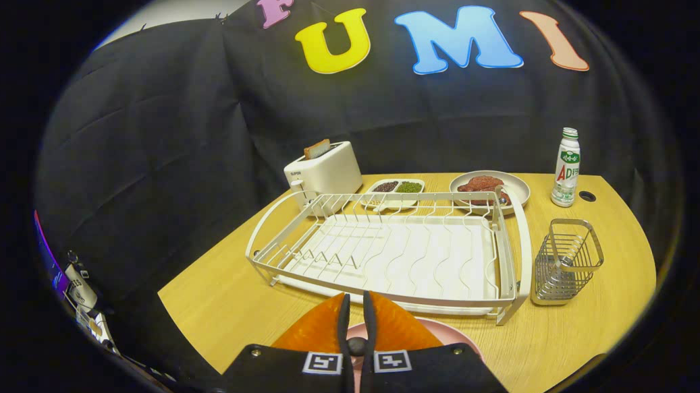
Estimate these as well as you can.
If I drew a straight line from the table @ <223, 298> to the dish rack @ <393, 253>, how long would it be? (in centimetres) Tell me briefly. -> Between the table @ <223, 298> and the dish rack @ <393, 253>, the distance is 36.0 centimeters.
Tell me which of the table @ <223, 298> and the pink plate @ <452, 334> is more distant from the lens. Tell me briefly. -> Comparing the pink plate @ <452, 334> and the table @ <223, 298>, the more distant object is the table.
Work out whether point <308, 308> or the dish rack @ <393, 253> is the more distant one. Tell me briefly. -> Comparing the dish rack @ <393, 253> and point <308, 308>, the more distant object is the dish rack @ <393, 253>.
